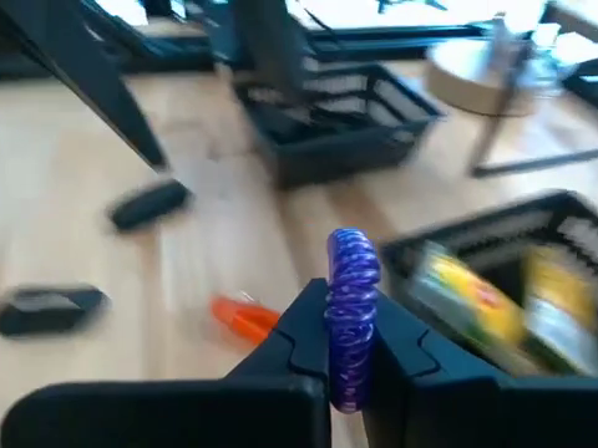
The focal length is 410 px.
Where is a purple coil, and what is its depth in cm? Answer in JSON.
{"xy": [354, 268], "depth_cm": 7.9}
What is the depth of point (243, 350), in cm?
23.4
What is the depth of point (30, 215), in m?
0.30
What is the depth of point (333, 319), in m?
0.07
